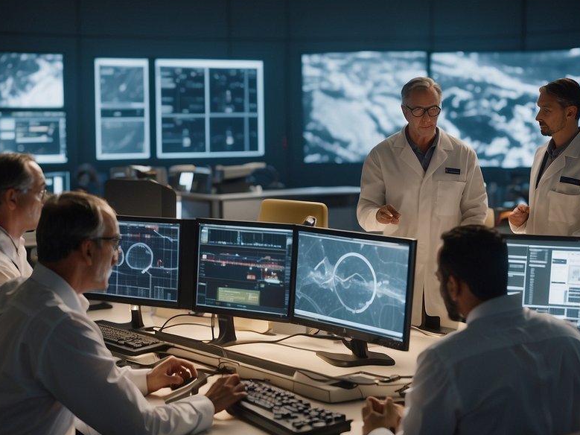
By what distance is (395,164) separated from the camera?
3.72 meters

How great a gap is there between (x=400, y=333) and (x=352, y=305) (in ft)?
0.66

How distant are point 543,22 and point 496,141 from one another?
1449 millimetres

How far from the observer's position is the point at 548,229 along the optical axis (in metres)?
3.52

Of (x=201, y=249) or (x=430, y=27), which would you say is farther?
(x=430, y=27)

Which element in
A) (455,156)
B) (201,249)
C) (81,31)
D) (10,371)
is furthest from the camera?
(81,31)

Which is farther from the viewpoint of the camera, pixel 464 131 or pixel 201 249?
pixel 464 131

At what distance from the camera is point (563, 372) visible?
5.90 ft

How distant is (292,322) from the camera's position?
269 centimetres

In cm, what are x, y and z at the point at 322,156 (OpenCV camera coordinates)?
(39, -74, 1025)

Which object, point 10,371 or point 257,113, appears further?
point 257,113

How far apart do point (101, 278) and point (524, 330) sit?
102cm

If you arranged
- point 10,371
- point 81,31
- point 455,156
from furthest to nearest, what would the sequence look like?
point 81,31 > point 455,156 > point 10,371

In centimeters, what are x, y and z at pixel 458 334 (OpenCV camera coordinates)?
(36, 25, 179)

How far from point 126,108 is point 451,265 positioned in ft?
26.0

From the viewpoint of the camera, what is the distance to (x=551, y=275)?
2.57m

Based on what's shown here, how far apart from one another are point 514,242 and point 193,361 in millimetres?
1080

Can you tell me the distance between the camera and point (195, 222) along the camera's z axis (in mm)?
2893

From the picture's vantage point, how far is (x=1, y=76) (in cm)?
866

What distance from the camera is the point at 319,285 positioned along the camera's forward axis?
8.60 feet

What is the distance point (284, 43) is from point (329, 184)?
70.4 inches

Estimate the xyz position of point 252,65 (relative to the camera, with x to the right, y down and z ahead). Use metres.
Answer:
(-0.45, -1.80, 9.89)

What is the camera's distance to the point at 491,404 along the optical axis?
1730mm
